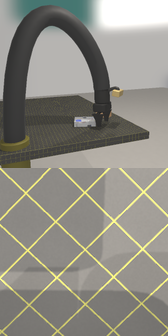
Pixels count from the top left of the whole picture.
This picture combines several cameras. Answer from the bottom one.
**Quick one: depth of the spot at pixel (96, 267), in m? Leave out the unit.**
0.135

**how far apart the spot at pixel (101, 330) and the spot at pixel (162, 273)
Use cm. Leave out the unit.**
2.8

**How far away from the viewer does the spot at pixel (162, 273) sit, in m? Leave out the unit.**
0.137

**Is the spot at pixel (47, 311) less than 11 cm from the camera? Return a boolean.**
False

